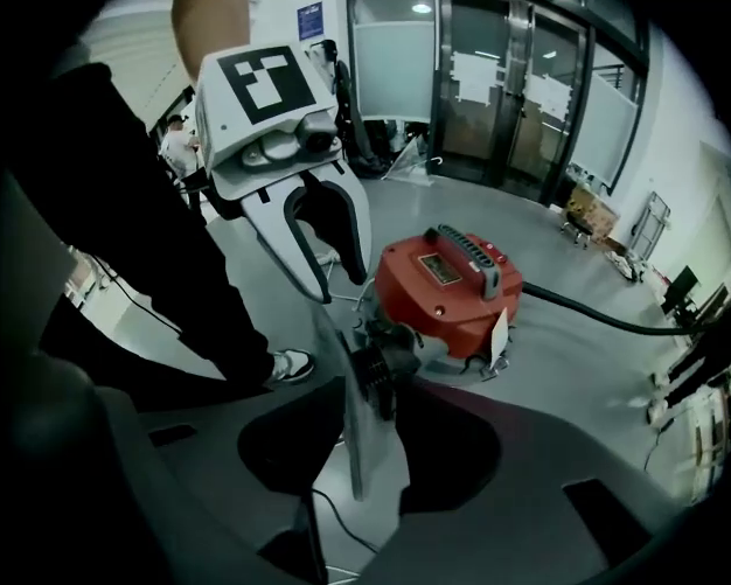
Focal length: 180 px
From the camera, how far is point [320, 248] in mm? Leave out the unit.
1033
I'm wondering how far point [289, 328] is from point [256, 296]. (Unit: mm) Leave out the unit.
326
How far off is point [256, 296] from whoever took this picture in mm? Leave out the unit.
886
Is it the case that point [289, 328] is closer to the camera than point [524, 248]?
Yes.
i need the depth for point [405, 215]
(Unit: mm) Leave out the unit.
1317
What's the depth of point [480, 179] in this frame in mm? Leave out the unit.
1771
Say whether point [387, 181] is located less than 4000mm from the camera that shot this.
Yes.
